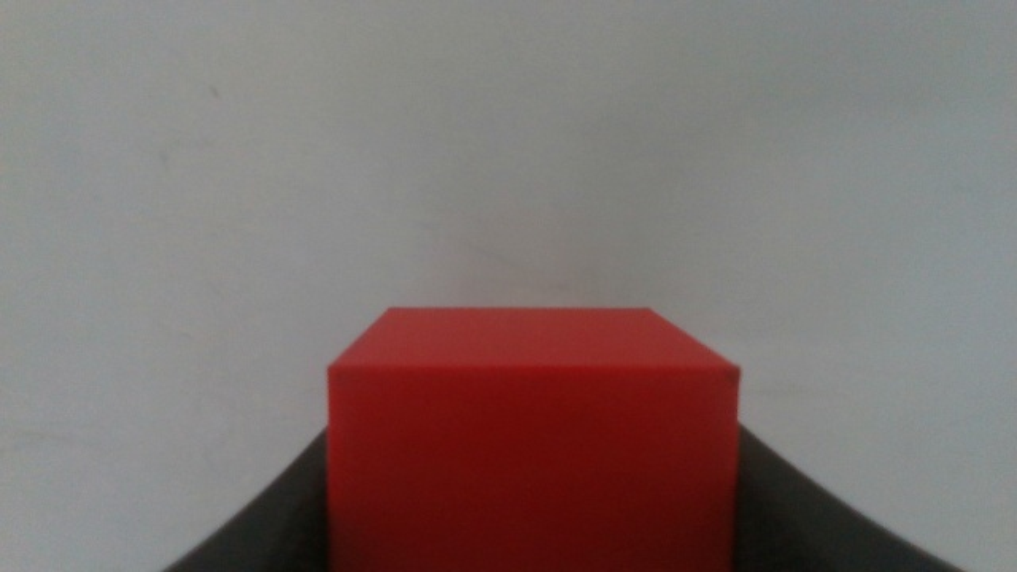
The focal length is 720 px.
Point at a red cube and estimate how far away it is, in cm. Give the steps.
Pixel: (534, 421)
Opposite edges: (328, 440), (736, 440)
Span in the image = 736 − 328 = 408 px
True span ≈ 5.5 cm
Distance = focal length × true span / span in the image = 720 × 5.5 / 408 = 9.7 cm
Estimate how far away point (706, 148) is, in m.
0.179
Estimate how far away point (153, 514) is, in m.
0.180
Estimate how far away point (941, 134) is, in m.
0.182
